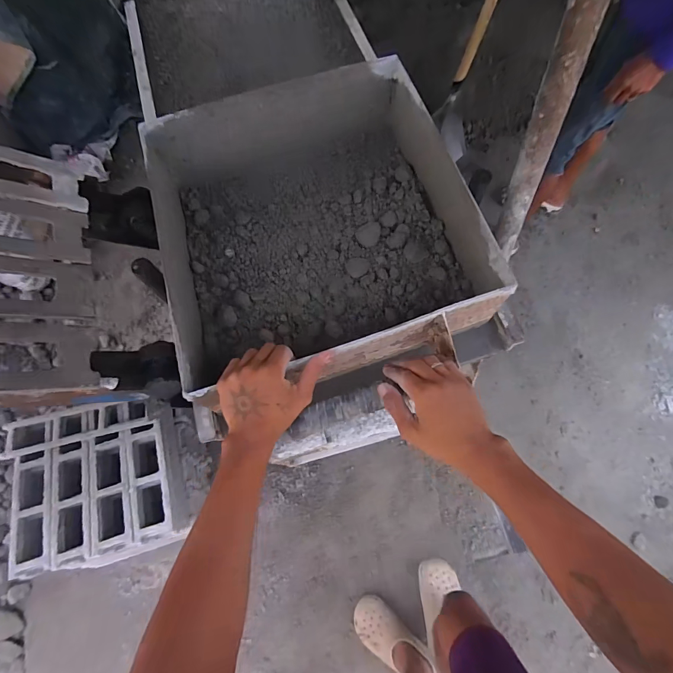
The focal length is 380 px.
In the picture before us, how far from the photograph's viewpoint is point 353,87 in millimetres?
694

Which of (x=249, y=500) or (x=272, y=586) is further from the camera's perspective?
(x=272, y=586)

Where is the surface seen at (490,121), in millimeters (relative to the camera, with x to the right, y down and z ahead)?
(768, -1069, 1892)

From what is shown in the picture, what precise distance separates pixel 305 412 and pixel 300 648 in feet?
3.750

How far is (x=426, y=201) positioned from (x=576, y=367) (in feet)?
3.791

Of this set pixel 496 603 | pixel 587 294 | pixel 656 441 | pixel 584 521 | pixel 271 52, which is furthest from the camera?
pixel 587 294

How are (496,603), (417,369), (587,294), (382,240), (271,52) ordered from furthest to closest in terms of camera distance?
(587,294) > (496,603) > (271,52) > (382,240) > (417,369)

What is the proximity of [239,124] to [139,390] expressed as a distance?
0.492 metres

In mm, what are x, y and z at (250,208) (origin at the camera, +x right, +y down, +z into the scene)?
(-165, -245, 726)

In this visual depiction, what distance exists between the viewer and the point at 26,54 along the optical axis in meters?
1.820

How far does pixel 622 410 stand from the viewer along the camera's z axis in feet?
4.608

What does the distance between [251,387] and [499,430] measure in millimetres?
1229

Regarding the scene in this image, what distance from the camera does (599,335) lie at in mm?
1505

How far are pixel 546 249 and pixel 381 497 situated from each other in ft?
4.309

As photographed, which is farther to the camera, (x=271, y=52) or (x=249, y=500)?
(x=271, y=52)

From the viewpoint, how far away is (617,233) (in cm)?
168.9

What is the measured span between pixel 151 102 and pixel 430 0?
1.874m

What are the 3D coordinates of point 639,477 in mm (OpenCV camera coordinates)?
(1059, 494, 1329)

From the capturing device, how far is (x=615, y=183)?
1.805 metres

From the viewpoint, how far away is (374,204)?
68.7 cm

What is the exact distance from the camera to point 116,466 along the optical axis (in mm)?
984

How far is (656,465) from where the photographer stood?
1339mm

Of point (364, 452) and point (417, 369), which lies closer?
point (417, 369)
